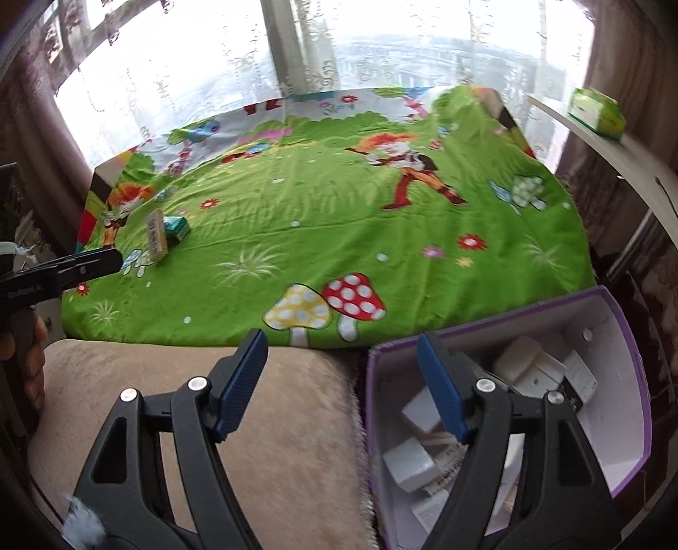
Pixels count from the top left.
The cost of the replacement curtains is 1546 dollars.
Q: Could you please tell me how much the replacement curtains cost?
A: 1546 dollars
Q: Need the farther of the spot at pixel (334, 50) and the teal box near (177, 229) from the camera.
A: The spot at pixel (334, 50).
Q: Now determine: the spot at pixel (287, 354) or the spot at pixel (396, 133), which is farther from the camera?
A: The spot at pixel (396, 133).
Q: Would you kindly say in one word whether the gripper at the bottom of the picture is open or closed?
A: Open
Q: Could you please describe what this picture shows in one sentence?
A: A gripper is held over a beige furry surface and a purple-rimmed bin of mostly white items, in front of a bright green cartoon-print cloth by a curtained window.
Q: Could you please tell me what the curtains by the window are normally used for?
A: Curtains are normally used to block or soften light and give privacy.
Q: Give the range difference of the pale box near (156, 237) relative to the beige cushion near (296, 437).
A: ~0.18 metres.
